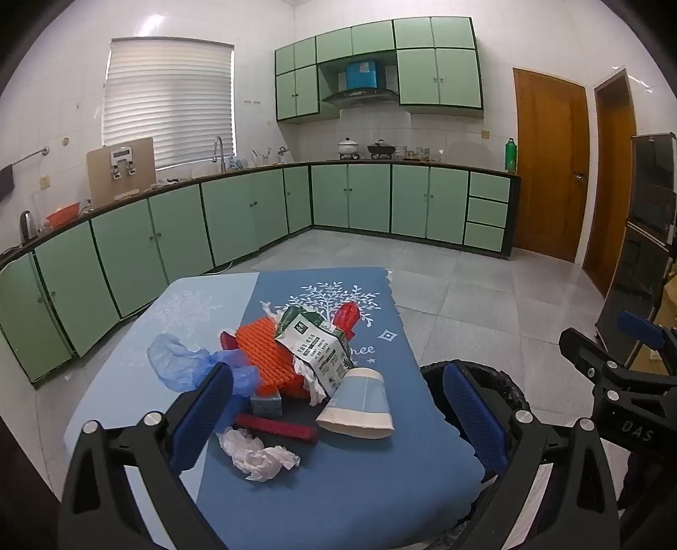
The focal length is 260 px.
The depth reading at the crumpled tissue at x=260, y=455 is 8.2 inches.
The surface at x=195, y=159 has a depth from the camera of 75.2 inches.
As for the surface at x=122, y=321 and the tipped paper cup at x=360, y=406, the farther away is the surface at x=122, y=321.
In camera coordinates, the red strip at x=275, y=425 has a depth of 9.4 inches.
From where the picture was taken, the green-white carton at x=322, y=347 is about 11.5 inches away.
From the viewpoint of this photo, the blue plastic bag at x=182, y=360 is 10.5 inches away.
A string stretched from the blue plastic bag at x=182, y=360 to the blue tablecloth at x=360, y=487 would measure 9.8 inches.
